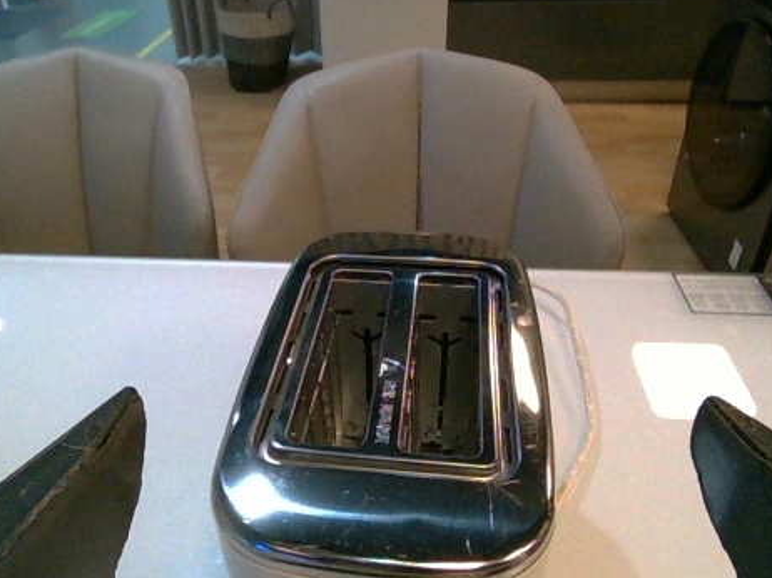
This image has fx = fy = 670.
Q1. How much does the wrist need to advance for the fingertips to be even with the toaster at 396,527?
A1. around 10.7 centimetres

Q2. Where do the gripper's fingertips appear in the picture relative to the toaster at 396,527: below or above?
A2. above

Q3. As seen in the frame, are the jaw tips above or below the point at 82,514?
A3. above

